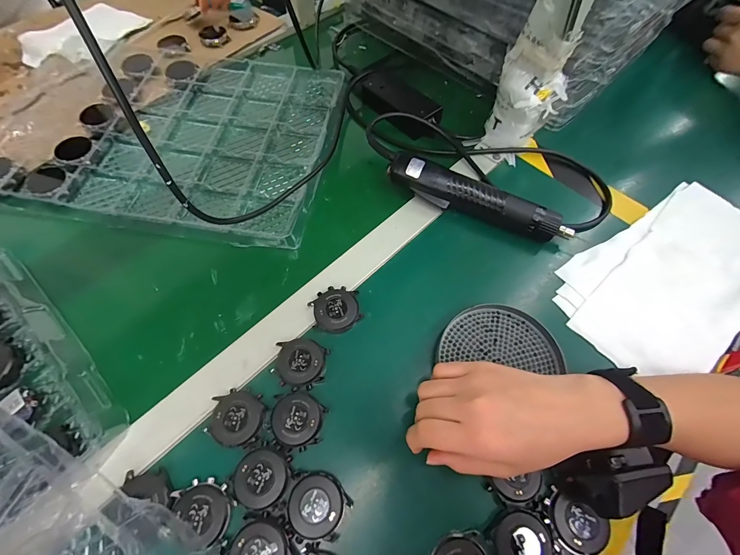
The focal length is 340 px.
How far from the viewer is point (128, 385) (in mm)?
315

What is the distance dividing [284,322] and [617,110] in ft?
2.582

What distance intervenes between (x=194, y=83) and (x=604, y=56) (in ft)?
1.779

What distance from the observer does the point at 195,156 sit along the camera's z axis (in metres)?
0.443

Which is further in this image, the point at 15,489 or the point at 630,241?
the point at 630,241

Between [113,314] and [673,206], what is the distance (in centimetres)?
63.2

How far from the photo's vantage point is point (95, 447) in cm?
28.0

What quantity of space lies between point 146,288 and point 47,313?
0.089 m

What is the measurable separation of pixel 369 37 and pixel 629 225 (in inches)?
20.23

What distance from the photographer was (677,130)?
0.584 metres

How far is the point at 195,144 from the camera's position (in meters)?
0.452

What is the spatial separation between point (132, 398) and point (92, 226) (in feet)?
0.755

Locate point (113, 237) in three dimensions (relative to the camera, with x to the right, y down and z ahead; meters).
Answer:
(-0.303, -0.047, 0.399)

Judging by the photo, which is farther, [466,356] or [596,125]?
[596,125]

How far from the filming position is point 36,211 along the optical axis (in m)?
0.418

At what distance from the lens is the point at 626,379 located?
25.4 cm

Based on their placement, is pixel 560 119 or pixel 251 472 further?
pixel 560 119

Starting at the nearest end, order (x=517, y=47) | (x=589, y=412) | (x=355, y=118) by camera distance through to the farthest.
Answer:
(x=589, y=412)
(x=517, y=47)
(x=355, y=118)

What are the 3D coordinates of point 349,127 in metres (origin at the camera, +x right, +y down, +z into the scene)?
(-0.030, -0.222, 0.500)

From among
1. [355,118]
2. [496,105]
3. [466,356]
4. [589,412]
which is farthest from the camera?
[355,118]

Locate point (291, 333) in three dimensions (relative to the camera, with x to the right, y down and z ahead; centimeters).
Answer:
(-7.8, 5.5, 33.6)

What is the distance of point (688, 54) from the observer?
574 mm

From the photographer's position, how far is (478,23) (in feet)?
1.517
